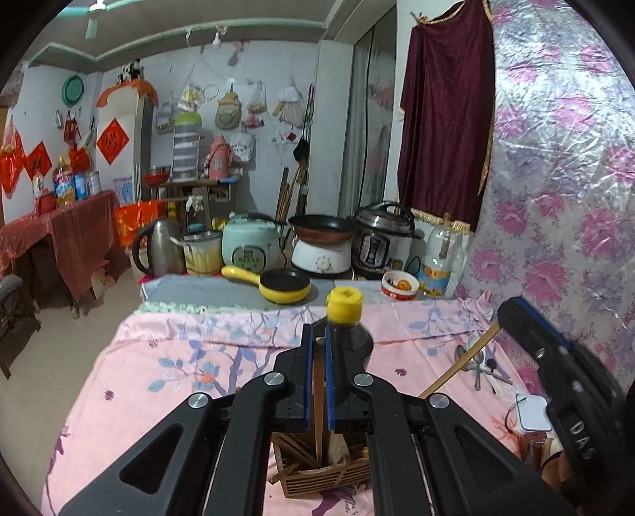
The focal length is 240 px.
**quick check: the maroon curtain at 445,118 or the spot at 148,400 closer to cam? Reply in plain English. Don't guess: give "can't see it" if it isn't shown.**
The spot at 148,400 is closest.

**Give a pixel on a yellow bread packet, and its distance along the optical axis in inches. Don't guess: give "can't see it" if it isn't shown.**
can't see it

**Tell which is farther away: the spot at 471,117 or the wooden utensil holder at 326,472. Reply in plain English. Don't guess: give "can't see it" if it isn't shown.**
It would be the spot at 471,117.

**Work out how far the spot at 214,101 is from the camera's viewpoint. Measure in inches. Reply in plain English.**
About 69.1 inches.

